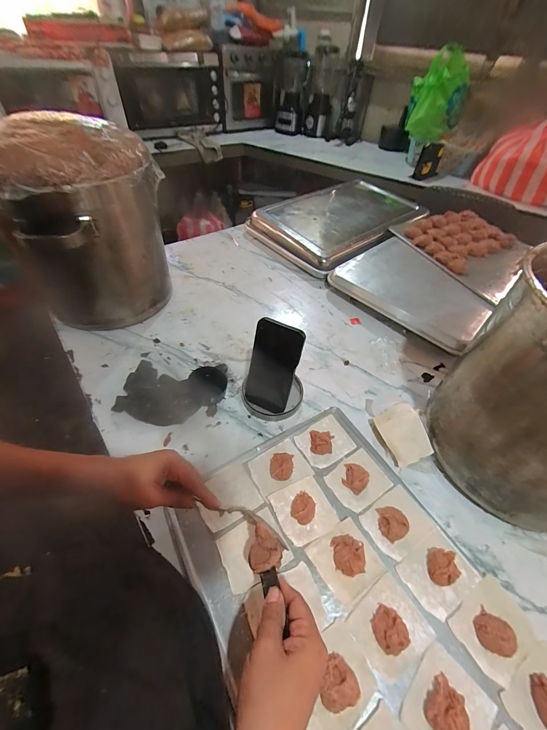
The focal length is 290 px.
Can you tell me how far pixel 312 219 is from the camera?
997 millimetres

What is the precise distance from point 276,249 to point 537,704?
995 millimetres

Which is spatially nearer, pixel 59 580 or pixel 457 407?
pixel 59 580

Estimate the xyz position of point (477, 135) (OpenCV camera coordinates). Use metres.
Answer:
(1.169, -1.316, 1.656)

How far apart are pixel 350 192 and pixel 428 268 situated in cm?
75.1

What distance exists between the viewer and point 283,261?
2.947 feet

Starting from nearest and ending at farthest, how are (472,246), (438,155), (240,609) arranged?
(240,609), (472,246), (438,155)

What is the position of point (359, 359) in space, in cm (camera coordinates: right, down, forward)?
(19.3, -1.3, 64.6)

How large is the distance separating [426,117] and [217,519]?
95.04 inches

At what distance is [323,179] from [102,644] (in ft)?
8.24

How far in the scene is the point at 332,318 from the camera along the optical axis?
0.75 meters

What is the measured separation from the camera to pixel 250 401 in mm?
532

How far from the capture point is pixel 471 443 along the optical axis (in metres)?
0.42

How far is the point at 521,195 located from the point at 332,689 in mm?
1999

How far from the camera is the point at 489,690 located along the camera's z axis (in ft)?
1.04

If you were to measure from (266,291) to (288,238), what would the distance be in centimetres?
23.1

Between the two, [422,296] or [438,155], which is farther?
[438,155]

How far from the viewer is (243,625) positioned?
0.34 metres

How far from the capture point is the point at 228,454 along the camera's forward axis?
47.9cm

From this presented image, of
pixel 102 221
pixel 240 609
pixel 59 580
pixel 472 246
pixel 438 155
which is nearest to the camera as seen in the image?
pixel 59 580

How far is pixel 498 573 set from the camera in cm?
39.0

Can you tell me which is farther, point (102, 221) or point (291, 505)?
point (102, 221)

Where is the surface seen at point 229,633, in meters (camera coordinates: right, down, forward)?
(-0.050, 0.310, 0.333)
